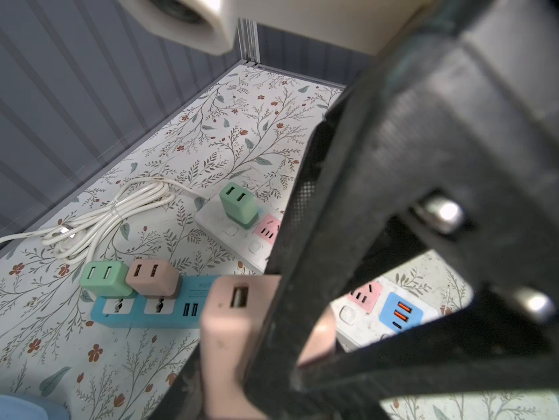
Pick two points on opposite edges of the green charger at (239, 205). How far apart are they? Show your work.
Physical span ≈ 5.5 cm
Opposite edges: (220, 192), (257, 217)
Apparent span = √((257 − 220)² + (217 − 192)²) = 45 px
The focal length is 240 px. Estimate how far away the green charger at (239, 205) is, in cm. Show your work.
Depth = focal length × physical span / apparent span = 240 × 5.5 / 45 = 29.3 cm
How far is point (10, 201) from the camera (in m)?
0.379
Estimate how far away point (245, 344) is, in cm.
6.5
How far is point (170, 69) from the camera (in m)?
0.520
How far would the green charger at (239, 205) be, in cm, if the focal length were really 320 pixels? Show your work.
Depth = focal length × physical span / apparent span = 320 × 5.5 / 45 = 39.1 cm
